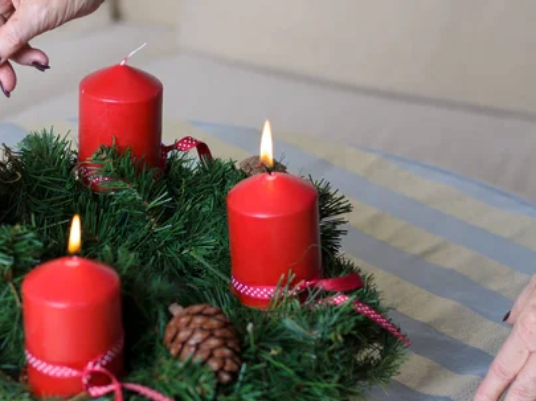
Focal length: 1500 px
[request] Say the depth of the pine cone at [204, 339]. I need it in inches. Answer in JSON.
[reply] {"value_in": 35.6}
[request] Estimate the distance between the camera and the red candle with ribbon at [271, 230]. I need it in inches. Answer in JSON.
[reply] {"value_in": 38.4}
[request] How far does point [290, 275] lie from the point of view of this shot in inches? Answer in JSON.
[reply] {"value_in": 38.9}
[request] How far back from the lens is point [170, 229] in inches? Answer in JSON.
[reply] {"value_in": 42.6}
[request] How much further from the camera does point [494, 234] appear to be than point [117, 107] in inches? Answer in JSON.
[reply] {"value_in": 9.4}
